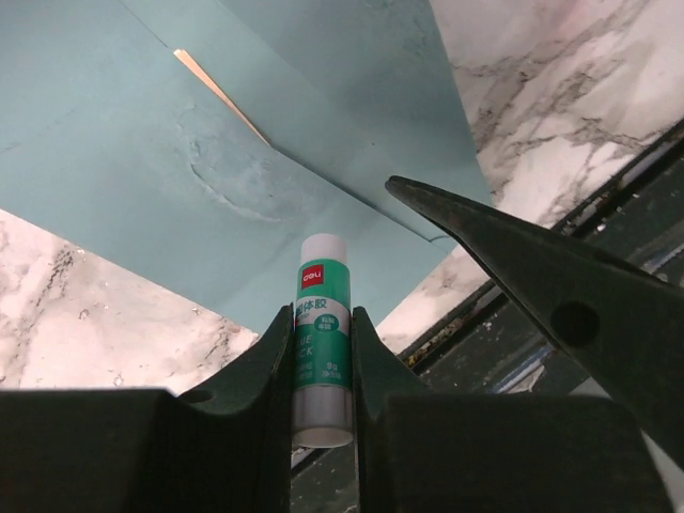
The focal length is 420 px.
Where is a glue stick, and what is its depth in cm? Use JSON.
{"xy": [322, 401], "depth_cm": 11.7}
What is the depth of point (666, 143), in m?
0.231
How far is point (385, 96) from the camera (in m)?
0.176
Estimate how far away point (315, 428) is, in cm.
11.3
